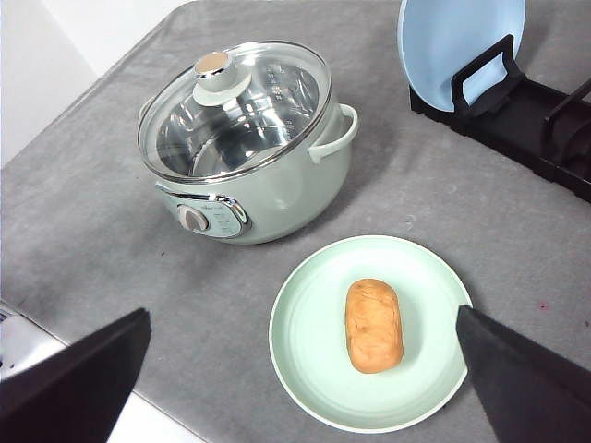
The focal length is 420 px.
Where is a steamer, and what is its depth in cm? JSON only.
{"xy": [245, 138], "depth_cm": 59.6}
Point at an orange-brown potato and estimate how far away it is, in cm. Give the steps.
Pixel: (374, 325)
Opposite edges: (370, 279), (376, 372)
Span in pixels = sqrt((376 - 370)**2 + (372 - 279)**2) = 93 px
Physical span ~ 8.7 cm
Depth = focal length * physical span / span in pixels = 420 * 8.7 / 93 = 39.3 cm
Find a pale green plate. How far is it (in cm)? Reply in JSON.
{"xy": [309, 342], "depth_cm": 42.9}
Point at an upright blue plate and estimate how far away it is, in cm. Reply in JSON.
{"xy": [457, 47], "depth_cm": 54.2}
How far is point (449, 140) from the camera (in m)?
0.551
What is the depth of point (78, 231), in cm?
64.3
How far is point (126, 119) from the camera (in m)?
0.800
